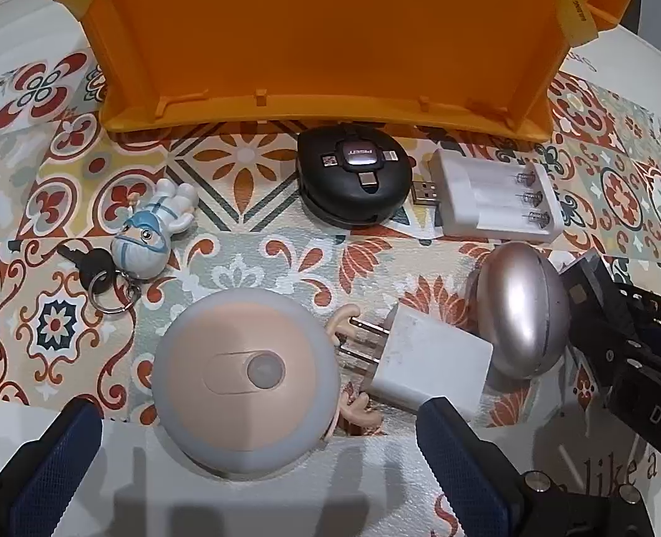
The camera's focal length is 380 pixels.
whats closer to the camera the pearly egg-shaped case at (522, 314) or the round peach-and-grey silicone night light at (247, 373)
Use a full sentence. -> For the pearly egg-shaped case at (522, 314) versus the round peach-and-grey silicone night light at (247, 373), closer to the camera is the round peach-and-grey silicone night light.
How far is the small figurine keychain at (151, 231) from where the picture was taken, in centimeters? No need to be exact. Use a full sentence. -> The camera sees the small figurine keychain at (151, 231) at a depth of 15 centimeters.
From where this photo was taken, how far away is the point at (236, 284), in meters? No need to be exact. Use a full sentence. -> The estimated depth of the point at (236, 284) from the camera is 0.17 meters.
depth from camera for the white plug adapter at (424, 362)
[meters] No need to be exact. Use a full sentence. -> The estimated depth of the white plug adapter at (424, 362) from the camera is 0.14 meters.
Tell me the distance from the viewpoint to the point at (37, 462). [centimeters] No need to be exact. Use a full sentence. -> The point at (37, 462) appears at a camera distance of 6 centimeters.
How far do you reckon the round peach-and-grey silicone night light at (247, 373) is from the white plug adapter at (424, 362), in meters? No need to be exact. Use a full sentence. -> In the real scene, the round peach-and-grey silicone night light at (247, 373) and the white plug adapter at (424, 362) are separated by 0.07 meters, point to point.
